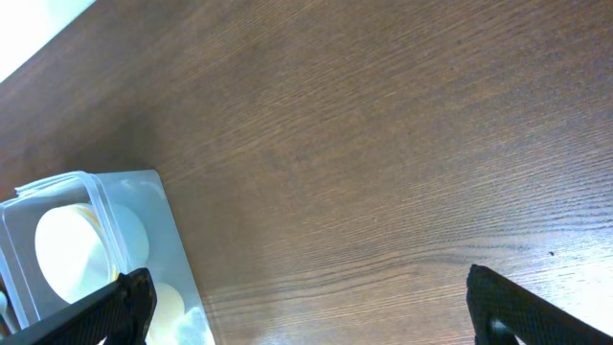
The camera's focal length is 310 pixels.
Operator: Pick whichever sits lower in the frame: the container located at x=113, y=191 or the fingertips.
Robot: the fingertips
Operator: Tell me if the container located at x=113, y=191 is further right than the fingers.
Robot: no
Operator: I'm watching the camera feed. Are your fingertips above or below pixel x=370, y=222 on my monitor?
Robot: below
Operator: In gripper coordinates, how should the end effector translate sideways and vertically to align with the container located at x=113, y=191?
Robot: 0.196 meters to the left, 0.078 meters down
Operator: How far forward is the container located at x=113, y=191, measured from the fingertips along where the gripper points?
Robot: 0.205 meters
